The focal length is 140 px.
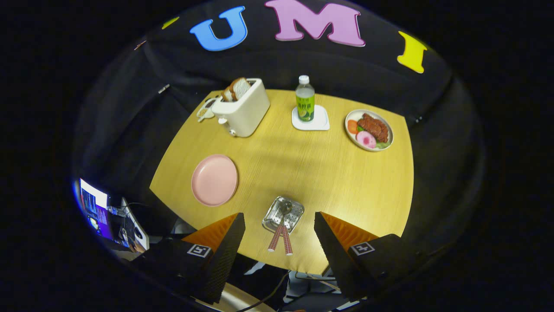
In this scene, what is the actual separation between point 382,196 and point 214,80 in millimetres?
1094

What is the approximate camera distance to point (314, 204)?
0.386 m

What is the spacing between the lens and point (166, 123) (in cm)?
81.7

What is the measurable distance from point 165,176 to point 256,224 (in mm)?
542

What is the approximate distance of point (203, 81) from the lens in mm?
697

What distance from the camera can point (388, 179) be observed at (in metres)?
0.366

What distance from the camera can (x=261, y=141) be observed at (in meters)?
0.516

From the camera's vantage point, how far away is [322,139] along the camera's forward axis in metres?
0.470

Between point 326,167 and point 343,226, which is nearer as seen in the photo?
point 343,226

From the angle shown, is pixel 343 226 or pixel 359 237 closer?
pixel 359 237

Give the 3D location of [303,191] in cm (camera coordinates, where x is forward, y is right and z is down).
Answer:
(40.9, 6.6, 10.2)

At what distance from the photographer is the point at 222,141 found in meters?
0.555

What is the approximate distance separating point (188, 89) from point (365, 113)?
116.0 cm

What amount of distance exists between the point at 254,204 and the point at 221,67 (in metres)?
0.798

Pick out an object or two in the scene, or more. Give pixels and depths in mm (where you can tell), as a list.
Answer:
- bottle (305, 102): 406 mm
- wire cutlery holder (283, 214)
- laptop screen (96, 208)
- yellow round table (329, 173): 417 mm
- pink plate (214, 180): 474 mm
- white toaster (244, 110): 430 mm

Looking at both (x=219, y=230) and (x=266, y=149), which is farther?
(x=266, y=149)

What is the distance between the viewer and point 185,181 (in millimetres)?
506

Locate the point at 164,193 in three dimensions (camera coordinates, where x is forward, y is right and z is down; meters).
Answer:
(0.502, -0.566, 0.179)
